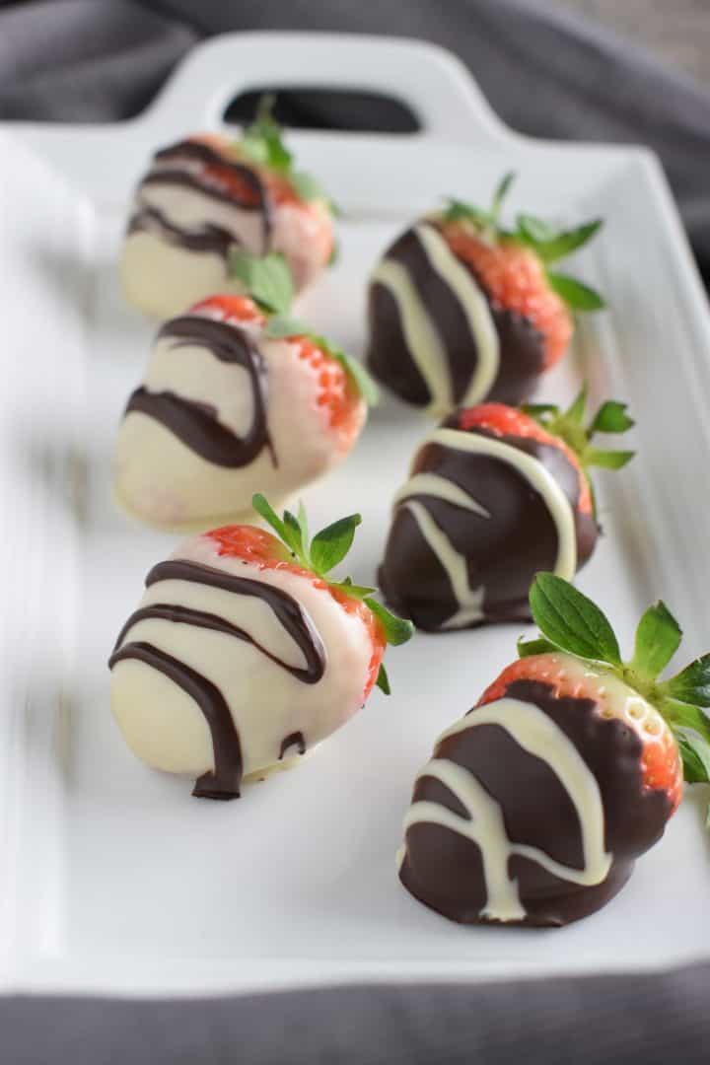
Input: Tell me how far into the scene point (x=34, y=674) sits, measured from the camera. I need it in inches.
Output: 16.9
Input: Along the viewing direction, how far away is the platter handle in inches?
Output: 23.7
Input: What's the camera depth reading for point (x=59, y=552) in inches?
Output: 18.2
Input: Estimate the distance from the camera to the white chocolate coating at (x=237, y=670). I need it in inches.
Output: 15.7
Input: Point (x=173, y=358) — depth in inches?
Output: 18.2
